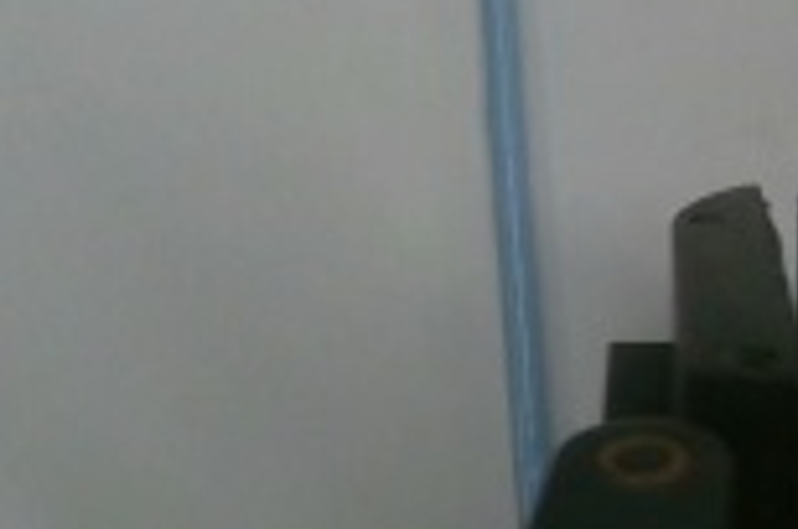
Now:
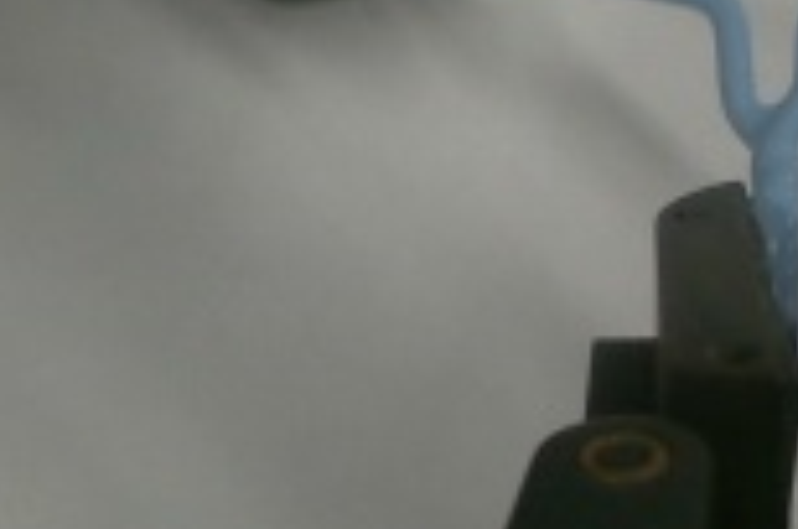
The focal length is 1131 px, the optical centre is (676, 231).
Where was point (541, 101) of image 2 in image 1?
[300, 124]
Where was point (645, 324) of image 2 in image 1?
[395, 373]
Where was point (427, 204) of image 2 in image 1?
[169, 239]
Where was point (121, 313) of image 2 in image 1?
out of view
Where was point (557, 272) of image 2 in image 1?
[302, 313]
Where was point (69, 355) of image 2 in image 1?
out of view
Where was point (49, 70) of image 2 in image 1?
out of view
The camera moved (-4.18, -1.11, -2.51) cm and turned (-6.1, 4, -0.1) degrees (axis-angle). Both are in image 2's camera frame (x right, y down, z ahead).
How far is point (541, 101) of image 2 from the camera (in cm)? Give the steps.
Match in image 1: (300, 124)
Lens distortion: small
Without the rotation = (300, 124) rotated by (6.1, -4, 0.1) degrees = (203, -5)
Disparity in x = 203 − 541 = -338 px
Pixels from centre = 203 − 676 = -473 px
Depth = (focal length × move right − pixels from centre × move ahead) ÷ disparity = (1131 × (-4.18) − (-473) × (-2.51)) ÷ (-338) = (-4727.58 − 1187.23) ÷ (-338) = -5914.81 ÷ (-338) = 17.5 cm
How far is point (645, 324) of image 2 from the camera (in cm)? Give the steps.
Match in image 1: (395, 373)
Lens distortion: small
Without the rotation = (395, 373) rotated by (6.1, -4, 0.1) degrees = (312, 253)
Disparity in x = 312 − 645 = -333 px
Pixels from centre = 312 − 676 = -364 px
Depth = (focal length × move right − pixels from centre × move ahead) ÷ disparity = (1131 × (-4.18) − (-364) × (-2.51)) ÷ (-333) = (-4727.58 − 913.64) ÷ (-333) = -5641.22 ÷ (-333) = 16.9 cm
